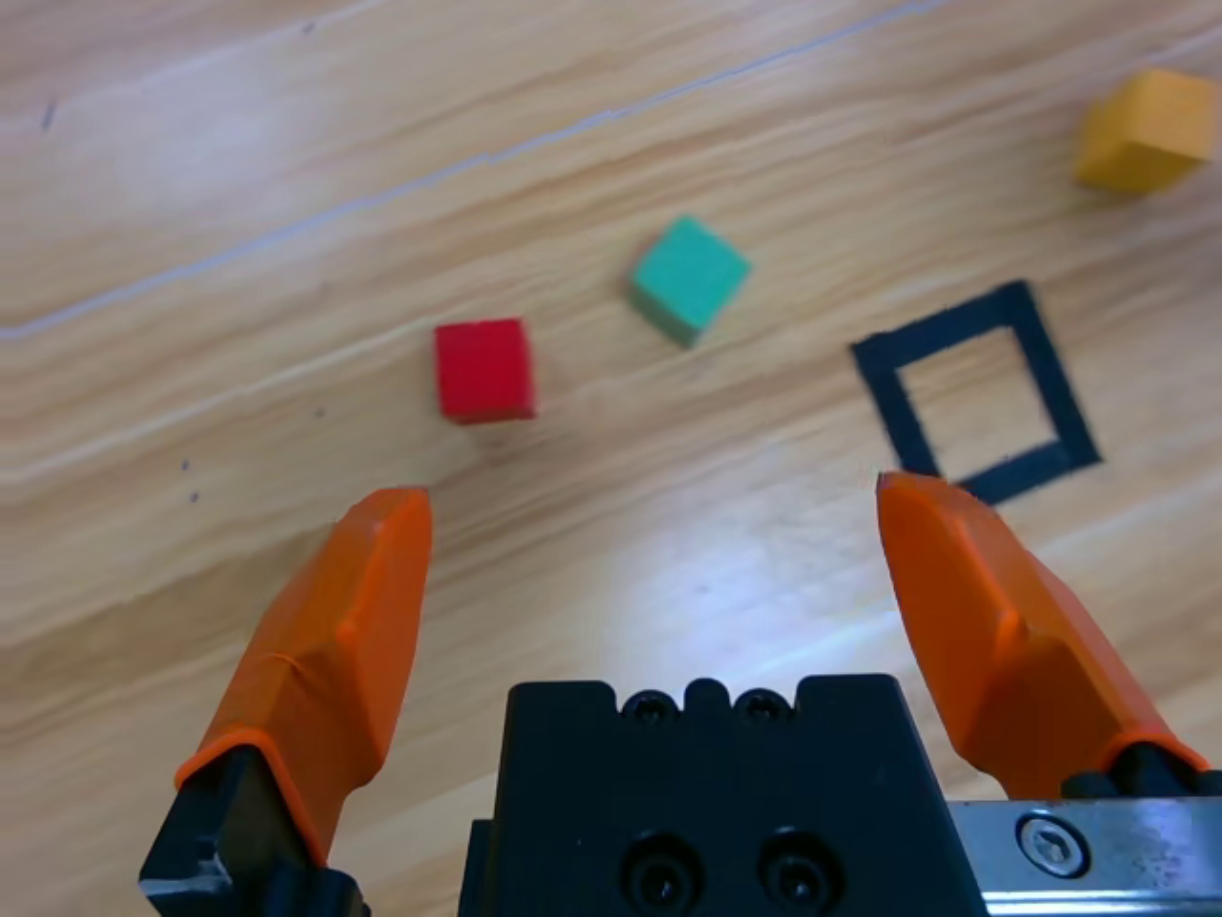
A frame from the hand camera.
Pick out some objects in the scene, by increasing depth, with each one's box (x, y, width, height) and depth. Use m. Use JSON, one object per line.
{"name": "red cube", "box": [435, 319, 100, 105], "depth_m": 0.328}
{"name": "green cube", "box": [632, 216, 118, 132], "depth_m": 0.336}
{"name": "yellow cube", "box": [1077, 69, 139, 126], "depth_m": 0.350}
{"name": "black square frame", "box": [852, 281, 250, 223], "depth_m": 0.378}

